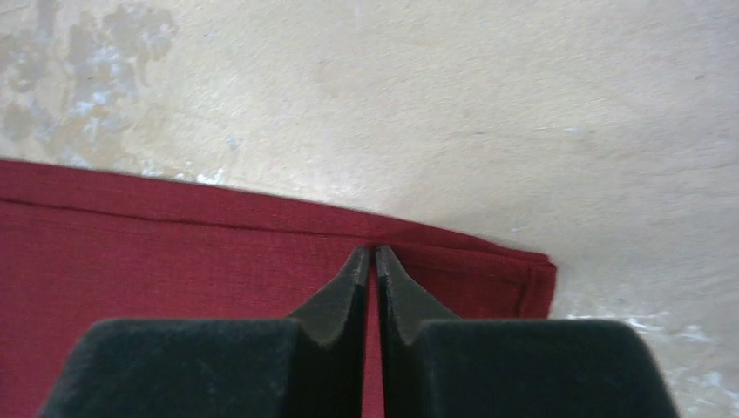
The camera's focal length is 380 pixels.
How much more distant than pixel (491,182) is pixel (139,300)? 4.8 cm
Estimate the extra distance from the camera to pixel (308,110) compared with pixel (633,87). 2.8 cm
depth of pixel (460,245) 14.6 cm
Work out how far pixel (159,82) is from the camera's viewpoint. 16.6 cm
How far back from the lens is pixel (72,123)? 18.0 cm
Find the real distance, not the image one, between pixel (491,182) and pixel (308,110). 7.7 cm
